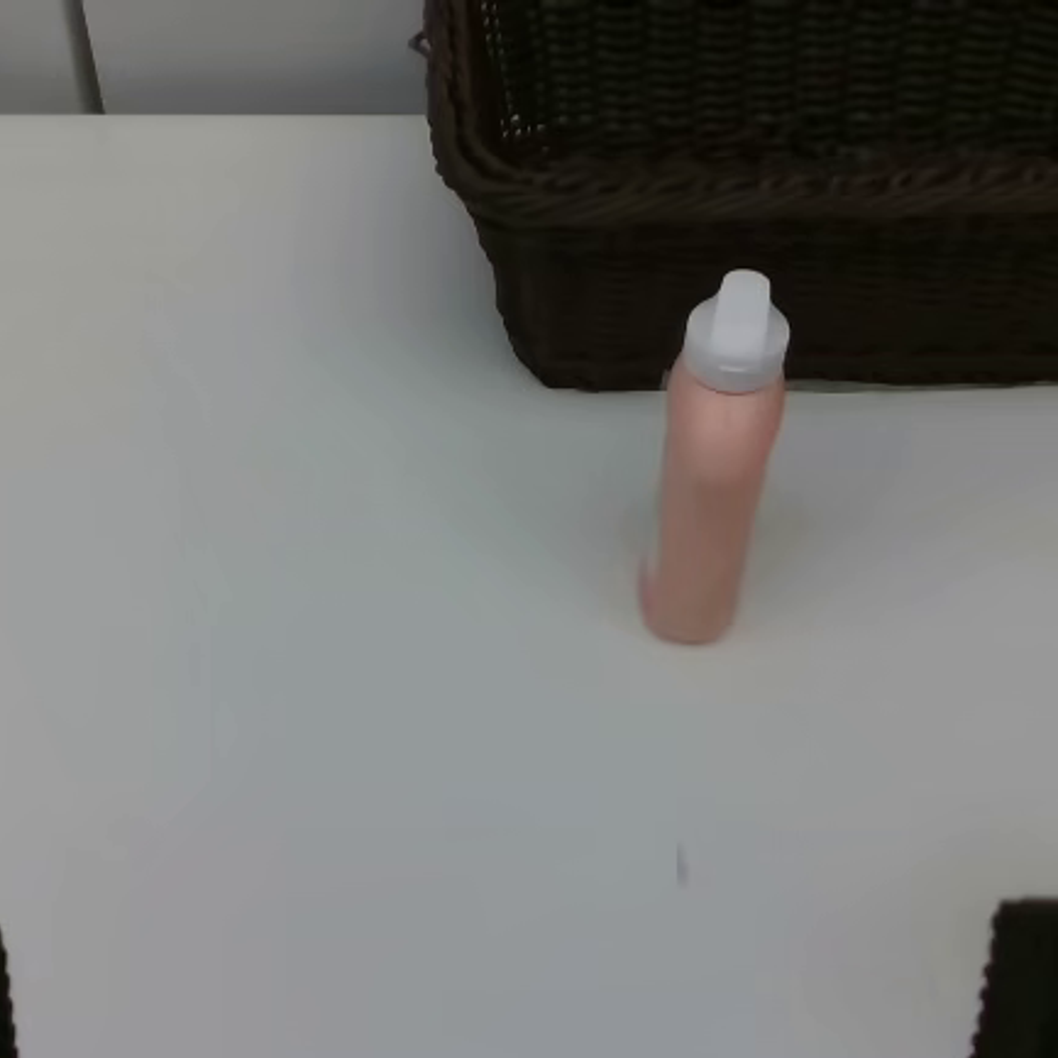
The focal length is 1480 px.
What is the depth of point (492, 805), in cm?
42.8
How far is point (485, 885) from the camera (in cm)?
41.0
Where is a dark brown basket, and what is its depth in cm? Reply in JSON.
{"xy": [971, 189], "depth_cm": 45.7}
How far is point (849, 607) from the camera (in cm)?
47.7
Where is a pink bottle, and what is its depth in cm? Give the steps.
Location: (726, 377)
Edge pixels: (665, 450), (765, 464)
Size in the image = sqrt((765 - 665)^2 + (464 - 450)^2) = 101 px
True size ≈ 2.7 cm
Depth = focal length * true size / size in the image = 1480 * 2.7 / 101 = 39.6 cm
